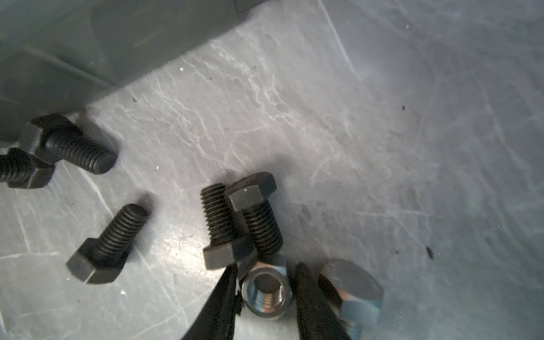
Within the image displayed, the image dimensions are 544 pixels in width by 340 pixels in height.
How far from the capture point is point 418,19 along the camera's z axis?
9.0 cm

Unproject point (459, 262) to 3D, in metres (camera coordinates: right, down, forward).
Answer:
(0.091, 0.043, 0.089)

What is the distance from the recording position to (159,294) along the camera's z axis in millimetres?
106

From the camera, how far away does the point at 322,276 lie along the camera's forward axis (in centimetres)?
8.7

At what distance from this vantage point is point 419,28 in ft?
0.295

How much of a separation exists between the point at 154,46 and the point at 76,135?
0.200 ft

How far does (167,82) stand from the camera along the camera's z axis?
104 millimetres

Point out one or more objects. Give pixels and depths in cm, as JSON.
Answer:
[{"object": "silver hex bolt", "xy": [353, 294], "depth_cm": 7.3}, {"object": "silver nut", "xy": [266, 295], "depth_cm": 9.1}]

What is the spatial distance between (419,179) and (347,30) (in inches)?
3.00

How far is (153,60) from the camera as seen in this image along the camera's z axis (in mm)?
100

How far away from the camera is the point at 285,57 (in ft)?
0.319

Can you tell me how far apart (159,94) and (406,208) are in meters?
0.138

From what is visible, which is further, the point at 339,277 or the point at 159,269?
the point at 159,269

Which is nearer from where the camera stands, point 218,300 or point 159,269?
point 218,300

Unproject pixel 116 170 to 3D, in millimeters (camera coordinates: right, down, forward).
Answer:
(-85, 3, 109)

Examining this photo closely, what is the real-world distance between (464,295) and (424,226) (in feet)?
0.113

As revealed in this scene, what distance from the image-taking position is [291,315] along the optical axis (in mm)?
98

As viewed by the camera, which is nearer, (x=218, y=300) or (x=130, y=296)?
(x=218, y=300)
